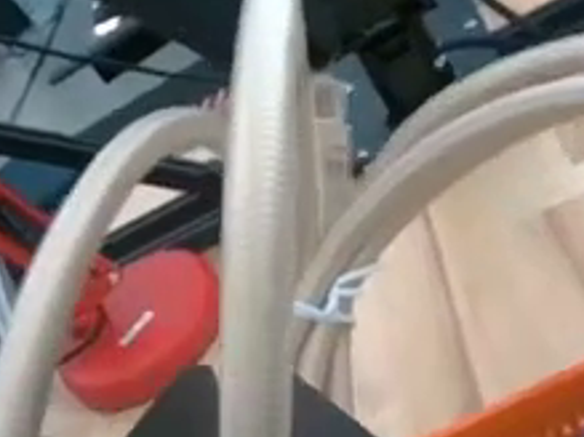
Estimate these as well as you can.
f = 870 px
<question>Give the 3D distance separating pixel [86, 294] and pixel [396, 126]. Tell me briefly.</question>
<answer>roughly 26.4 cm</answer>
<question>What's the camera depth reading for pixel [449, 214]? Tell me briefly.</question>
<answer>Roughly 60.0 cm from the viewpoint.</answer>
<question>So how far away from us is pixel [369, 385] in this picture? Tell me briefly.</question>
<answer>The depth is 51.9 cm.</answer>
